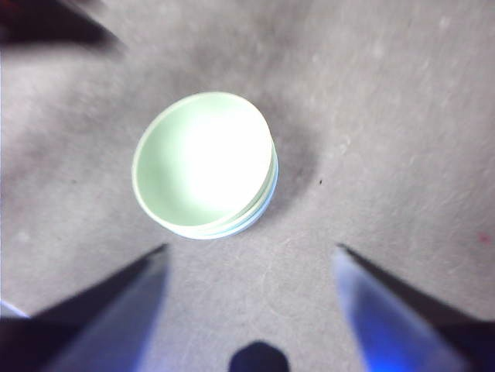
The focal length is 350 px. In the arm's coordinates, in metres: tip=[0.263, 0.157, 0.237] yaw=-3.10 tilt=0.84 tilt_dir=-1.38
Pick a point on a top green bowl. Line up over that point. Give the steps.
Top green bowl: pixel (203, 162)
Going straight down, the gripper lands at: (288, 314)
Gap right in the image ≈ -0.087 m
Gap up in the image ≈ 0.155 m
Image right, in the arm's axes = (cos(yaw), sin(yaw)) = (cos(-3.10), sin(-3.10)) = (-0.999, -0.042)
Image up, in the arm's axes = (-sin(yaw), cos(yaw)) = (0.042, -0.999)
Move = gap right × image right + gap up × image up = -0.087 × (-0.999, -0.042) + 0.155 × (0.042, -0.999) = (0.093, -0.151) m
Goal = tip + move = (0.263, 0.157) + (0.093, -0.151) = (0.356, 0.006) m
Distance to move = √(0.093² + (-0.151)²) = 0.177 m
Already lined up (within 0.02 m)? 0.177 ≥ 0.02, so no
